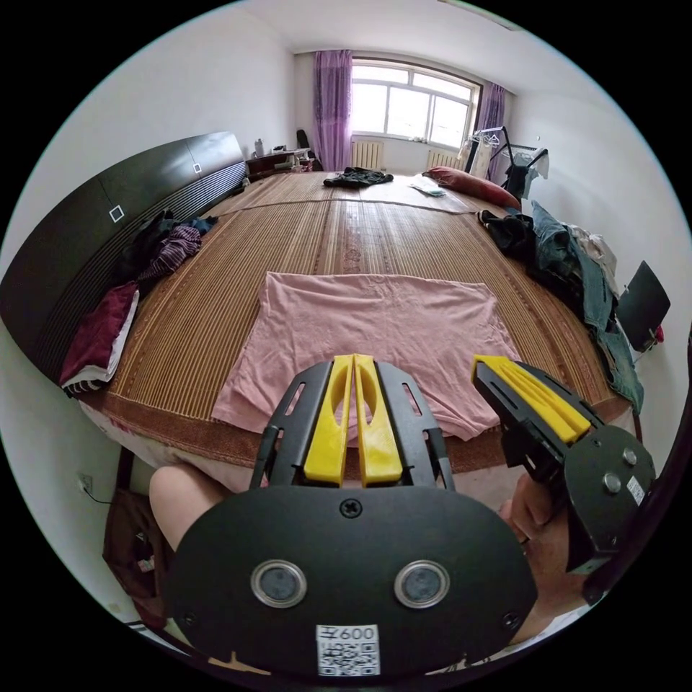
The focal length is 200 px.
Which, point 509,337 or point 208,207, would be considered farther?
point 208,207

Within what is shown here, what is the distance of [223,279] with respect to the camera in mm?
903

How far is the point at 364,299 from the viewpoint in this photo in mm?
801

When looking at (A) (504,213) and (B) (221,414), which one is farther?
(A) (504,213)

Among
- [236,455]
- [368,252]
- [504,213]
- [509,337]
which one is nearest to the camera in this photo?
[236,455]

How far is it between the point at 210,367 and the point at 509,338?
3.954 ft

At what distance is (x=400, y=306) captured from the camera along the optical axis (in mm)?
790

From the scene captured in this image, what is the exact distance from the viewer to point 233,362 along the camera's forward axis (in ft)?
2.125

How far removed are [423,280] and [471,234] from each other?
0.913m

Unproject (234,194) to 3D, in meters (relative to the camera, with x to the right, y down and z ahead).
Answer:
(-1.587, -2.176, 2.009)

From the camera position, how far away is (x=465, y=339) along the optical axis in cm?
70.8

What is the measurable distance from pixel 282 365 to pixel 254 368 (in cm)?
9.7

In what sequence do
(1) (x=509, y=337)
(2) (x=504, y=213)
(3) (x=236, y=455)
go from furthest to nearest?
(2) (x=504, y=213) > (1) (x=509, y=337) > (3) (x=236, y=455)

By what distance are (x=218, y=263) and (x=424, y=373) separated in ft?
4.102

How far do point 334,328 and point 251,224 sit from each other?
125.7cm

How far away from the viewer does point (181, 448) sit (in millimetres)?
475

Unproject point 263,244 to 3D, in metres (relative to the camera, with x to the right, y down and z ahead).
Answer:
(-0.531, -0.667, 1.078)

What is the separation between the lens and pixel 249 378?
1.966 feet

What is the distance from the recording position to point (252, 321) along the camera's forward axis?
0.747 meters

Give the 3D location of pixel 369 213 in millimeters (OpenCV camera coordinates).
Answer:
(148, -1052, 1316)

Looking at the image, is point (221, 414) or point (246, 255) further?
point (246, 255)

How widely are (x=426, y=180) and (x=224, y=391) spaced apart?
3.215m

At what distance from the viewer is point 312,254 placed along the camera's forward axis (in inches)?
39.34
